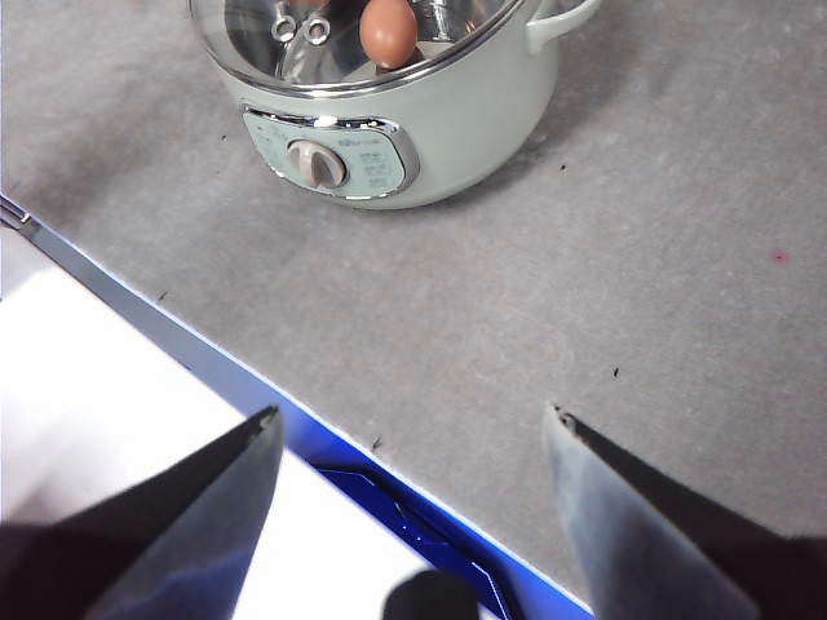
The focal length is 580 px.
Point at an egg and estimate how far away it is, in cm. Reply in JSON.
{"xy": [389, 20], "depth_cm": 41.3}
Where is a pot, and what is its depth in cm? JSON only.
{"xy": [366, 136], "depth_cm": 34.7}
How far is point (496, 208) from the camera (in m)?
0.437
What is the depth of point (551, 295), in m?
0.400
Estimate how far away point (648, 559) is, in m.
0.090
